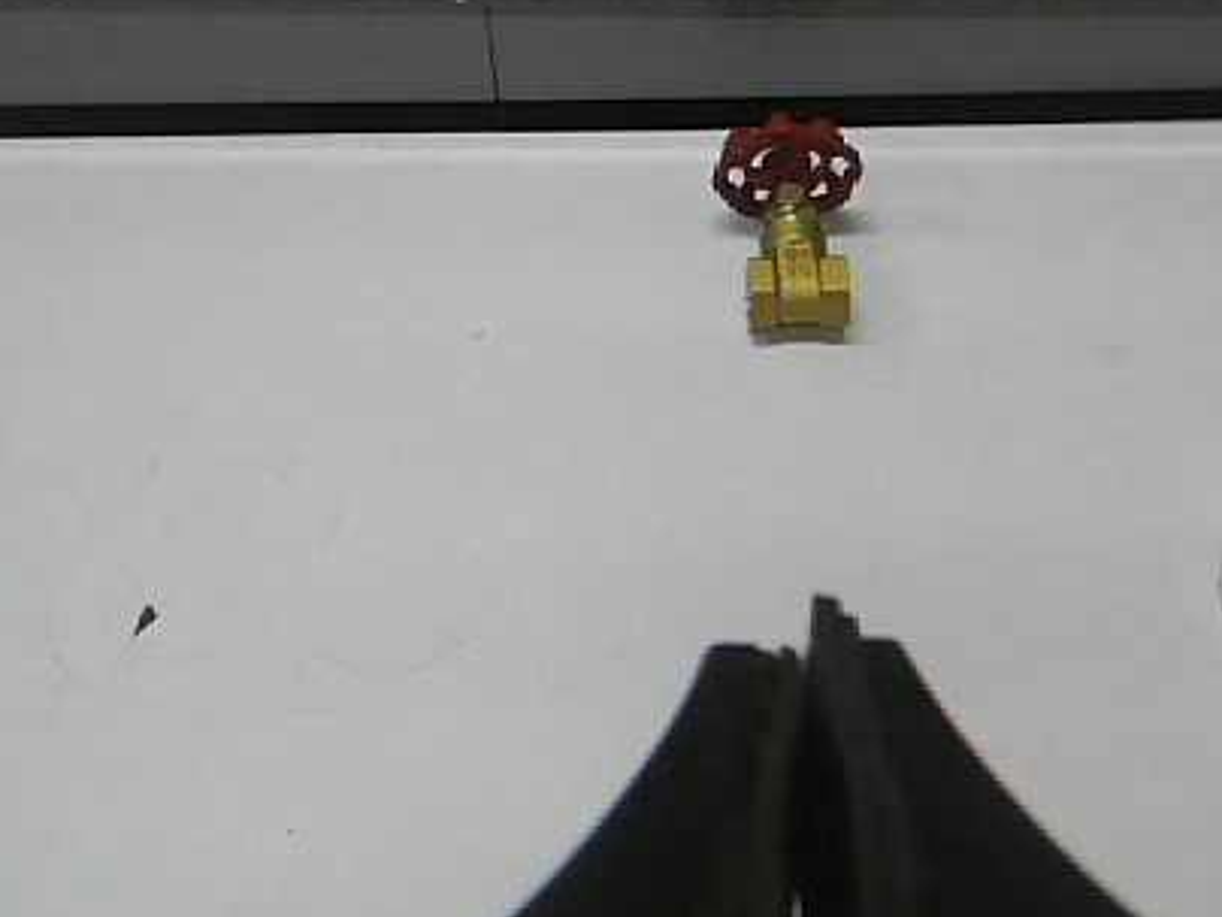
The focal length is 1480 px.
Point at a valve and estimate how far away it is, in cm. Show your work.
Position in the image: (784, 170)
Endpoints: (787, 116), (787, 325)
Span in the image = 325 - 116 = 209 px
Physical span ≈ 7.3 cm
Depth = focal length · physical span / span in the image = 1480 · 7.3 / 209 = 51.7 cm
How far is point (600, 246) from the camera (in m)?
0.53
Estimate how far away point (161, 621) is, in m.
0.41
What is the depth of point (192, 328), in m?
0.49
